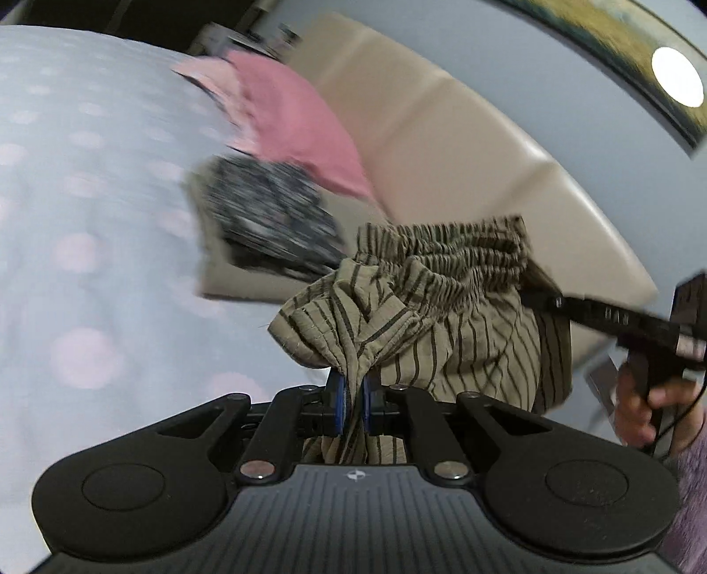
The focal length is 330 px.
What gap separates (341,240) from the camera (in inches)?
22.33

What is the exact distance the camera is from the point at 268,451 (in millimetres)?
65

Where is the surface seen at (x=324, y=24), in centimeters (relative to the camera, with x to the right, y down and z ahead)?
(-15.9, -124.1, 113.3)

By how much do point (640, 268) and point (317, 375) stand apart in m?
0.80

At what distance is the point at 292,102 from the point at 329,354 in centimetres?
82.8

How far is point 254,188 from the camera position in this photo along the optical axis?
0.47 metres

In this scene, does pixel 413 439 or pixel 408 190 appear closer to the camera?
pixel 413 439

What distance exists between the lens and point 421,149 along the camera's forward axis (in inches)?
37.12

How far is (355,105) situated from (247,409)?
122.0 centimetres

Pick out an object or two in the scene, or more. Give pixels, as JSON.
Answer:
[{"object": "round lamp", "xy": [677, 76]}]

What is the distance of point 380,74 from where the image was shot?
998mm

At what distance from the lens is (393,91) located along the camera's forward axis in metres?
0.97

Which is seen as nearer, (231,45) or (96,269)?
(96,269)

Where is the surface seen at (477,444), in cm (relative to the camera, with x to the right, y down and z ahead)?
(3.0, 3.8, 7.3)

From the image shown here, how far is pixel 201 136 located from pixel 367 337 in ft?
2.35

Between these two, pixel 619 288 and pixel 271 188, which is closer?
pixel 271 188

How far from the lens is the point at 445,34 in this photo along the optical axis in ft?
3.10

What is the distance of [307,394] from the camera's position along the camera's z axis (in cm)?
10.2
